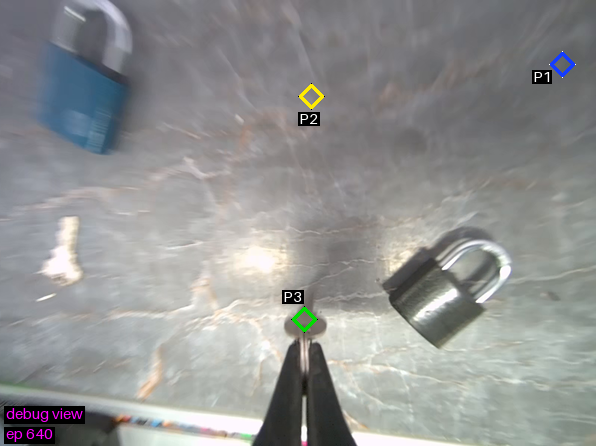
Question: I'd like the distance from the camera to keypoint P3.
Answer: Approx. 14.0 cm.

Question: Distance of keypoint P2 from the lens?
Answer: Approx. 11.3 cm.

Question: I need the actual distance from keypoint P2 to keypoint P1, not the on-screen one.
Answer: Approx. 10.1 cm.

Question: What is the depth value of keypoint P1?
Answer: Approx. 9.5 cm.

